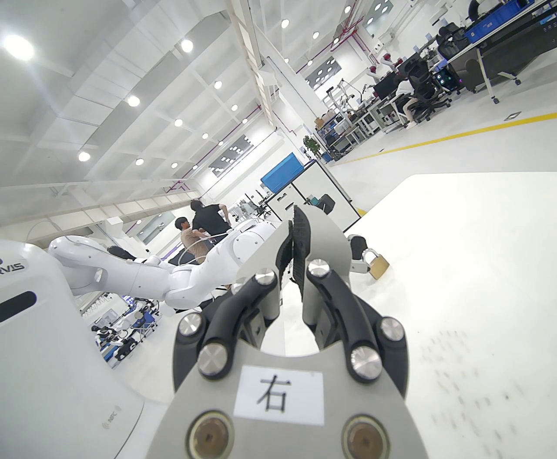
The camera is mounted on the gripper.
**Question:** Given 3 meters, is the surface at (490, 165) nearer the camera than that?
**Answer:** Yep

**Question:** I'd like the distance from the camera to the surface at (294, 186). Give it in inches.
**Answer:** 88 inches

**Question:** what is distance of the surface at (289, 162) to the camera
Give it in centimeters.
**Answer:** 221 centimeters

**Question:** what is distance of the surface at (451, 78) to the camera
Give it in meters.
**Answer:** 3.44 meters

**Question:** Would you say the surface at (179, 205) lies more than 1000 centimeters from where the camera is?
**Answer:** Nope

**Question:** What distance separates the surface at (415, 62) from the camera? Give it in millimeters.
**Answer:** 3427 millimeters

